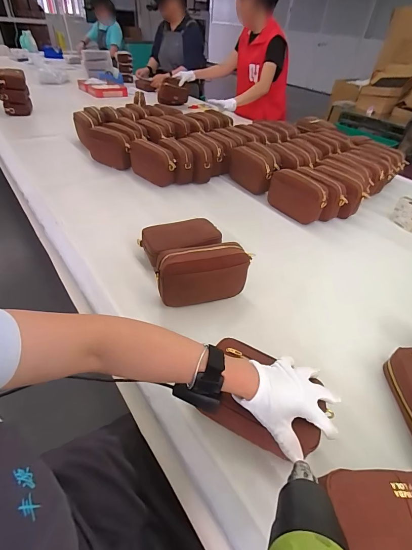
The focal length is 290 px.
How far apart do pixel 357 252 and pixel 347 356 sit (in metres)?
0.361

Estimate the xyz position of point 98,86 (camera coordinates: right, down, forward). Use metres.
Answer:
(-0.717, -1.262, 1.963)

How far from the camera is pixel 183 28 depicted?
6.212 feet

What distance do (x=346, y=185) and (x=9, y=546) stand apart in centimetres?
103.0

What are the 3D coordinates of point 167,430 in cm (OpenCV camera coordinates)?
(-6.0, 24.2, 45.8)

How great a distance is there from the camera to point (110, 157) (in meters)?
1.136

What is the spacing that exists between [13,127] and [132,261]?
46.34 inches

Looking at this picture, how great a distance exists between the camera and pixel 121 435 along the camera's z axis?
1.833 ft

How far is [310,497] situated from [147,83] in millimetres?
2440

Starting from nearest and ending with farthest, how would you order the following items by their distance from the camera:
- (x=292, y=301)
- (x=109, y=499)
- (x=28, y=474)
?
(x=28, y=474) < (x=109, y=499) < (x=292, y=301)

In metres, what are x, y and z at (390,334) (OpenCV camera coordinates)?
(0.400, 0.128, 0.636)

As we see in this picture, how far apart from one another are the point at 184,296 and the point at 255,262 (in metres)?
0.261

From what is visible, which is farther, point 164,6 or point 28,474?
point 164,6

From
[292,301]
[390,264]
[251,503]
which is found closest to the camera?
[251,503]

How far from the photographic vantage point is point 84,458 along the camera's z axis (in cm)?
49.8

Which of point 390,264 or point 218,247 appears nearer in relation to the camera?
point 218,247

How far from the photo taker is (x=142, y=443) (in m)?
0.556

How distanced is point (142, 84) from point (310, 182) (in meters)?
1.799

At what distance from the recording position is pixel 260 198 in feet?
3.438

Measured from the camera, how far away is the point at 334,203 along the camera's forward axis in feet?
2.901

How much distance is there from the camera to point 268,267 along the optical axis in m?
0.786

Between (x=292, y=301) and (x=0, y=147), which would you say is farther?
(x=0, y=147)

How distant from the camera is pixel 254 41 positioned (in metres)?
1.495
